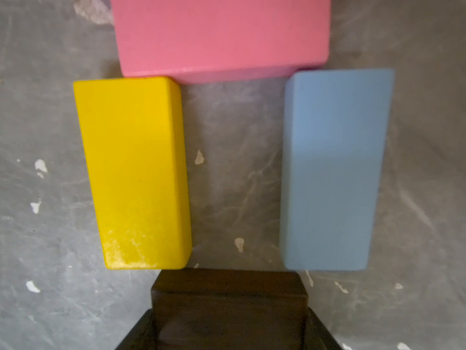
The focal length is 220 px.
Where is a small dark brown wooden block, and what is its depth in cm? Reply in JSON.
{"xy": [227, 313], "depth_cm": 8.1}
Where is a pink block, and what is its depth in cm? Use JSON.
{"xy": [192, 41], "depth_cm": 6.3}
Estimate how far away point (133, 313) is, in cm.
10.3
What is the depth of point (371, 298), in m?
0.10
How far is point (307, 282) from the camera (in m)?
0.10
